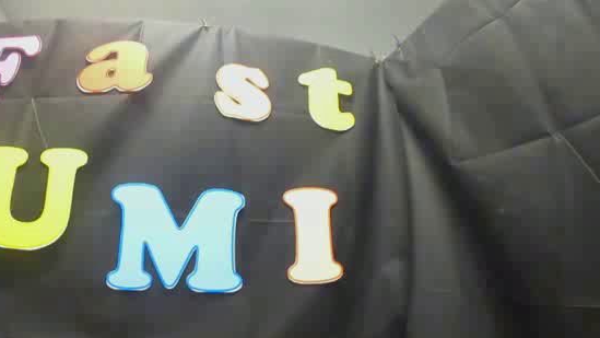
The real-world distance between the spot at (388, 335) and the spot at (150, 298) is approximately 61.0cm.
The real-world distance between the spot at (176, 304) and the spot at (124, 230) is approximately 23.4cm.
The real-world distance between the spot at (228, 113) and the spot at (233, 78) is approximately 14.9cm.
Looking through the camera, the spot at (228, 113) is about 96.4cm away.
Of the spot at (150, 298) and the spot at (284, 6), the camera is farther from the spot at (284, 6).
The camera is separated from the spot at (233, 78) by 102.7cm.
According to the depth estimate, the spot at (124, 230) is 73.4cm from the camera.
